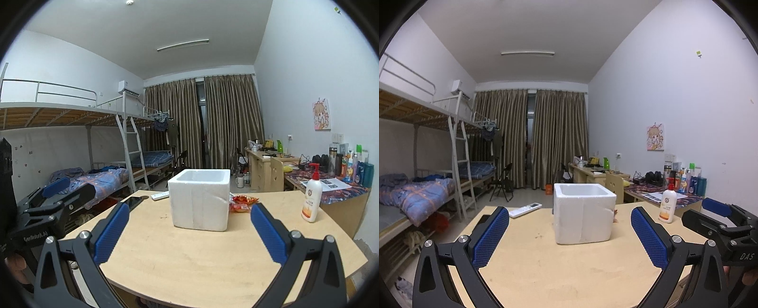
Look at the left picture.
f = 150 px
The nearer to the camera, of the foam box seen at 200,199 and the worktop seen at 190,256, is the worktop.
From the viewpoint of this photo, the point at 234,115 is 353.1 cm away.
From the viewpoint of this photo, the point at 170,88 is 386.8 cm away.
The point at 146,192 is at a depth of 79.0 cm.
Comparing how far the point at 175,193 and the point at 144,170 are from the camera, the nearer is the point at 175,193.
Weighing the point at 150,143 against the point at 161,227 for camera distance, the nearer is the point at 161,227.
